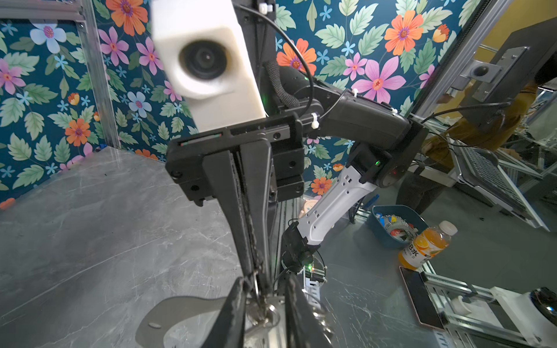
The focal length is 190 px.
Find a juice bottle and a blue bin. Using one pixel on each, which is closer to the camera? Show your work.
Juice bottle: pixel (428, 246), depth ≈ 60.9 cm
Blue bin: pixel (394, 226), depth ≈ 77.3 cm
Compare the depths: 60.9 < 77.3
Answer: juice bottle
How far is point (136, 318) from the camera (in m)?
0.40
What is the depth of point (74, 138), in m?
0.65
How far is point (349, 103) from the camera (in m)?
0.25
